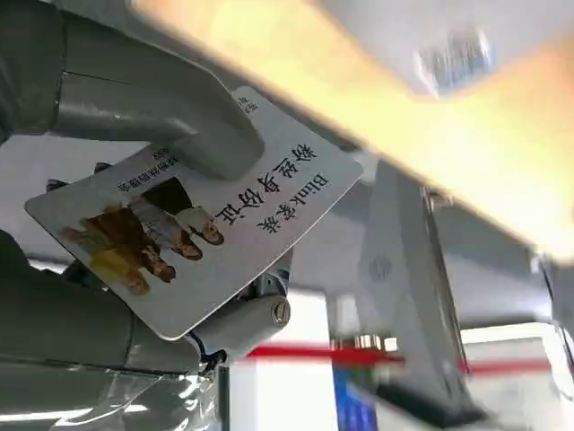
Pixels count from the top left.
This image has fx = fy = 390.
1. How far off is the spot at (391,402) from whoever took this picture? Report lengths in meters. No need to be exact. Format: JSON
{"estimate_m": 1.29}
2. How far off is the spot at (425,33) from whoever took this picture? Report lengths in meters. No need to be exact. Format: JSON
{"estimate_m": 0.14}
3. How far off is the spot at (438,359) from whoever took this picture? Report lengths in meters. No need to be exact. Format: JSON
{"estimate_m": 1.34}
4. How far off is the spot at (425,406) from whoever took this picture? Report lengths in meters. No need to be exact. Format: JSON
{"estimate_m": 1.25}
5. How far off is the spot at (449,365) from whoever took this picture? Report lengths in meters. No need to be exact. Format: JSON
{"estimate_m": 1.35}
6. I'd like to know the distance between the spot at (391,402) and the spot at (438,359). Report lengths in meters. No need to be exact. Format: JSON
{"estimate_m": 0.21}
